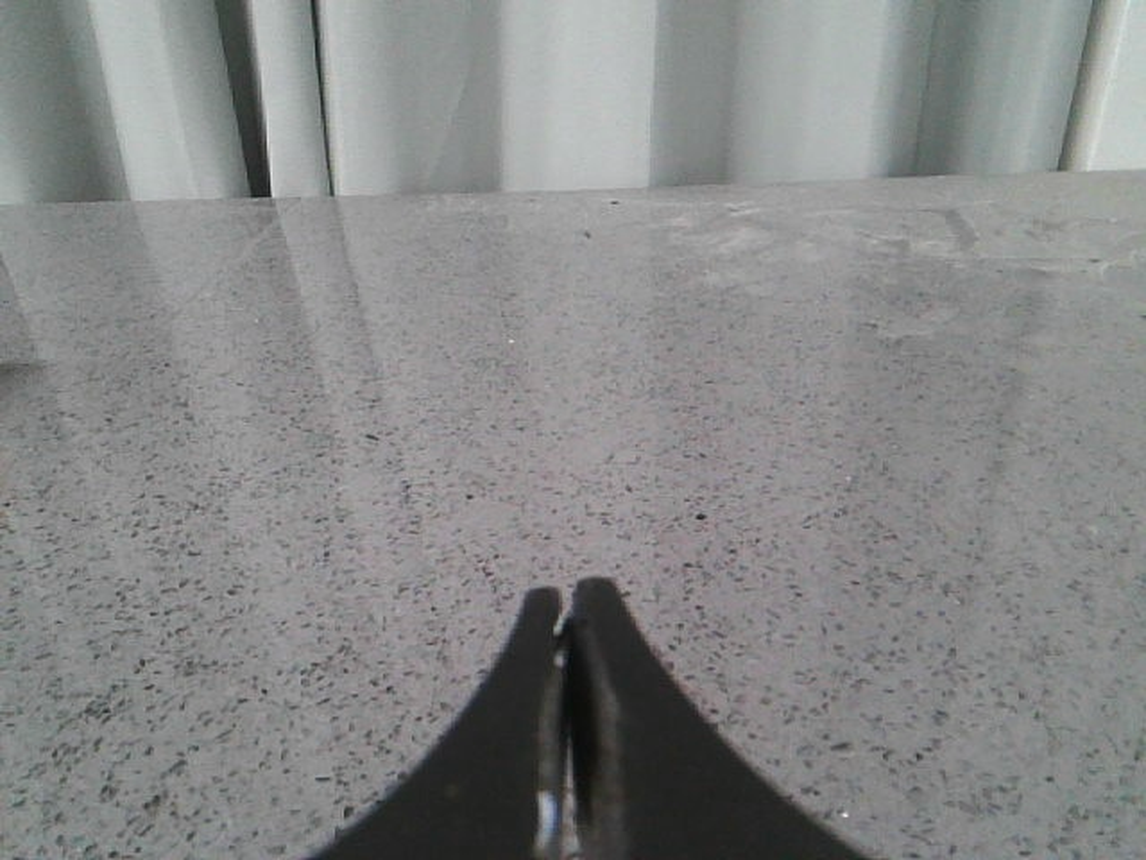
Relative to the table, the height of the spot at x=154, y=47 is 10.3 centimetres.
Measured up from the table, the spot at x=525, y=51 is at 9.2 centimetres.
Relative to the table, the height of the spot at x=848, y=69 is 7.4 centimetres.
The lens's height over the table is 15.8 centimetres.
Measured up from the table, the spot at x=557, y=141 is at 3.2 centimetres.
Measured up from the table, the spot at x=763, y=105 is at 5.1 centimetres.
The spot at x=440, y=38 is 10.2 centimetres above the table.
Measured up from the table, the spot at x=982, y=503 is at 0.0 centimetres.
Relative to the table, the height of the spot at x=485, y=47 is 9.6 centimetres.
